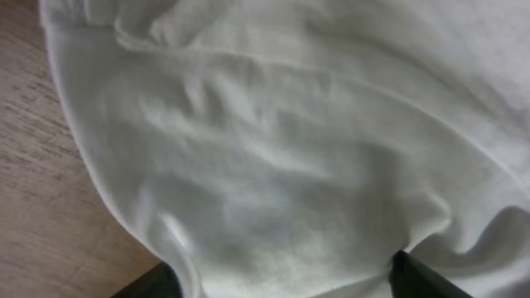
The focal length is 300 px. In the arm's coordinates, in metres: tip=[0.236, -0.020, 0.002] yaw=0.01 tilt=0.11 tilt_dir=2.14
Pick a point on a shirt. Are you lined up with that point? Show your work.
Shirt: pixel (300, 182)
Going straight down, the gripper lands at: (290, 253)
Offset right in the image: about 0.003 m
Offset up in the image: about 0.026 m
Image right, in the arm's axes = (cos(yaw), sin(yaw)) = (cos(0.01), sin(0.01)) = (1.000, 0.010)
Image up, in the arm's axes = (-sin(yaw), cos(yaw)) = (-0.010, 1.000)
Move = offset right * image right + offset up * image up = 0.003 * (1.000, 0.010) + 0.026 * (-0.010, 1.000) = (0.003, 0.026) m
New position = tip + move = (0.236, -0.020) + (0.003, 0.026) = (0.239, 0.006) m
Length of the move = sqrt(0.003^2 + 0.026^2) = 0.026 m
Lined up (within 0.02 m)? 0.026 >= 0.02, so no
